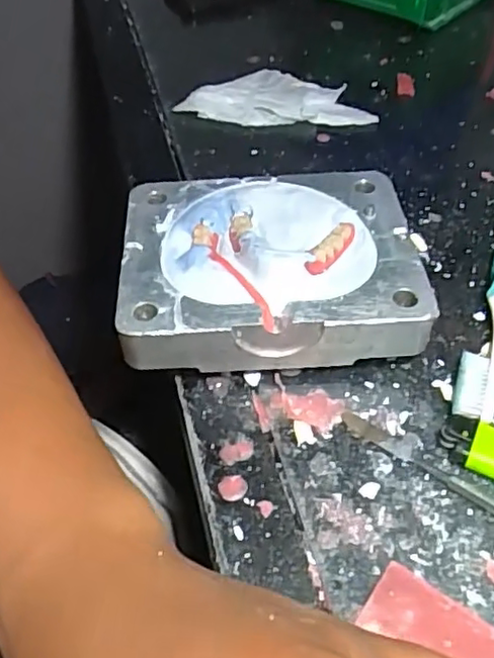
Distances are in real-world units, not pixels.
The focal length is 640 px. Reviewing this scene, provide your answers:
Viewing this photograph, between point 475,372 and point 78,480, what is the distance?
0.578 ft

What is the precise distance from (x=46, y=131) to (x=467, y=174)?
78.4cm

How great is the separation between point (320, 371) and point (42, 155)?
89.1 cm

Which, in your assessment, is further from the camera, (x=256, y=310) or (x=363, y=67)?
(x=363, y=67)

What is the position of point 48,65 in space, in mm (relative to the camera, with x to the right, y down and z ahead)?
(-280, -373, 874)

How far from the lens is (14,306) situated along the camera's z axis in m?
0.30

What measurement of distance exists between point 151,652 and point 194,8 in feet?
1.81

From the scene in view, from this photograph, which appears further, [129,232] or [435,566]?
[129,232]

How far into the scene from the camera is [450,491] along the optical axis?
0.26 m

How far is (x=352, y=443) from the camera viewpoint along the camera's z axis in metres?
0.28

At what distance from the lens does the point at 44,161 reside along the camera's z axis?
41.62 inches

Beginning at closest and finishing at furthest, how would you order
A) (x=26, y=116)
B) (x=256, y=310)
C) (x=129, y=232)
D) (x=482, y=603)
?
(x=482, y=603), (x=256, y=310), (x=129, y=232), (x=26, y=116)

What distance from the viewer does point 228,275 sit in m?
0.30

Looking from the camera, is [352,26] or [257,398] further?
[352,26]

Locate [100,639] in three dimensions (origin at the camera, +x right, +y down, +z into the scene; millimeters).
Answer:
(-39, 81, 173)

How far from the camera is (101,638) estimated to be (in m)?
0.17

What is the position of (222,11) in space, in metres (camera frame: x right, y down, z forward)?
(-0.022, -0.282, 0.553)

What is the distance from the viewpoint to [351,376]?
303mm

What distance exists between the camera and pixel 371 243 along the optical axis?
1.020 ft

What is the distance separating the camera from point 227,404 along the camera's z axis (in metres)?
0.30

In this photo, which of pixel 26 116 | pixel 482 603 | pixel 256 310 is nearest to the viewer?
pixel 482 603

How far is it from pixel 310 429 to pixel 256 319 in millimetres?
52

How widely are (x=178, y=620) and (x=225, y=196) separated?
0.21 m
